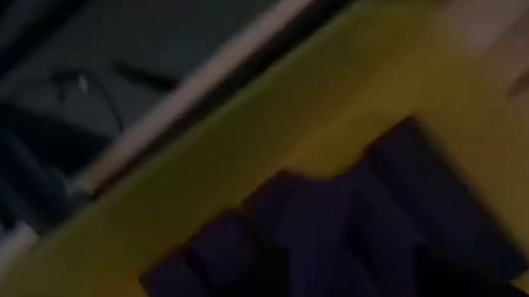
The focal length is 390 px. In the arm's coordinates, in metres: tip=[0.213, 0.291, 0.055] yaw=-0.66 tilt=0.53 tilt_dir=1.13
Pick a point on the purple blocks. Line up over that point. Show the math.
Purple blocks: pixel (338, 243)
Spot straight below the gripper: (356, 260)
Gap right in the picture: about -0.007 m
Gap up in the picture: about 0.006 m
Picture right, in the arm's axes = (cos(yaw), sin(yaw)) = (cos(-0.66), sin(-0.66)) = (0.790, -0.613)
Picture up, in the arm's axes = (-sin(yaw), cos(yaw)) = (0.613, 0.790)
Move = gap right * picture right + gap up * picture up = -0.007 * (0.790, -0.613) + 0.006 * (0.613, 0.790) = (-0.002, 0.009) m
New position = tip + move = (0.213, 0.291) + (-0.002, 0.009) = (0.211, 0.300) m
Distance to move = sqrt((-0.002)^2 + 0.009^2) = 0.009 m
Lined up already (within 0.02 m)? 0.009 < 0.02, so yes
